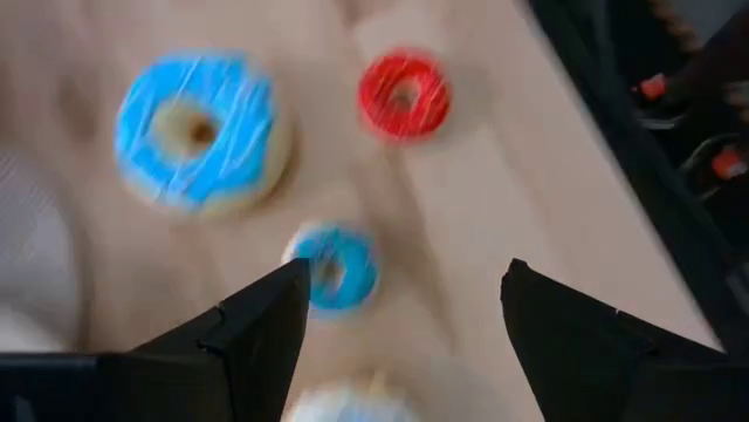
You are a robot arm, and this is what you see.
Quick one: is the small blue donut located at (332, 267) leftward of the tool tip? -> Yes.
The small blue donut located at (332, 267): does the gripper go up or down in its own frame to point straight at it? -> Down.
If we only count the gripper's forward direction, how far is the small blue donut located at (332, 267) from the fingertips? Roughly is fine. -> 7 cm.
